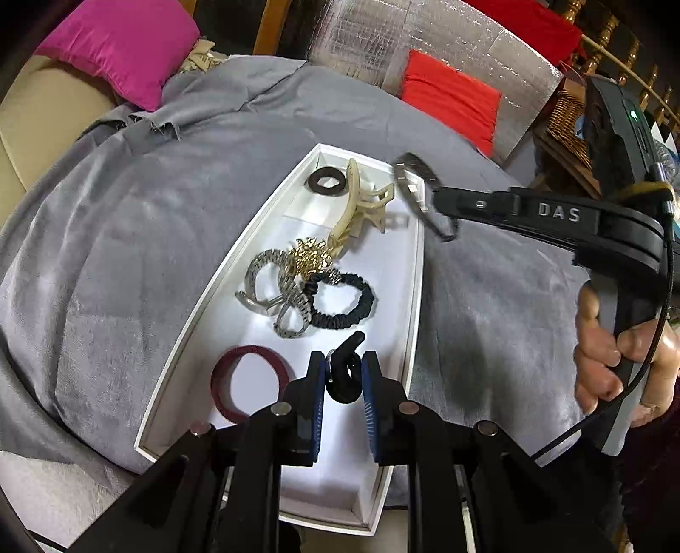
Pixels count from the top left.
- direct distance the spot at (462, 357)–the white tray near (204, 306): 21.8 centimeters
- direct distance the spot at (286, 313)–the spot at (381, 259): 10.8 centimeters
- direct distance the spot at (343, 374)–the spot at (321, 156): 26.0 centimeters
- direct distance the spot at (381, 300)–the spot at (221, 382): 14.2 centimeters
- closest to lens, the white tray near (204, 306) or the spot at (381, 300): the white tray near (204, 306)
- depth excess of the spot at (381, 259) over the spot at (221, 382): 9.3 centimeters
